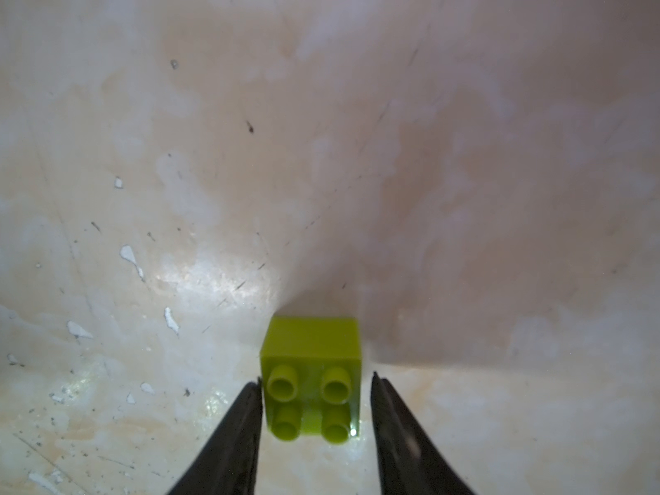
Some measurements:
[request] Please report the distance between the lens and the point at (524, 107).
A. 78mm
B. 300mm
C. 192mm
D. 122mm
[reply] A.
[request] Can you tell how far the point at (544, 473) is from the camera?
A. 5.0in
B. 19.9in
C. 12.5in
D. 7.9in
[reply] A.
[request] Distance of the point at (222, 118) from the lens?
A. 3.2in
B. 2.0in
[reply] A.
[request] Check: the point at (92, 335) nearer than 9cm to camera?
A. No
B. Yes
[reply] A.
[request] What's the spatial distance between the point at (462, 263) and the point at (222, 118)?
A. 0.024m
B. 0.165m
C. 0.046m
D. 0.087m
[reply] D.
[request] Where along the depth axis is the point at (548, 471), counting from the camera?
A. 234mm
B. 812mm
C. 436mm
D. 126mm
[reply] D.
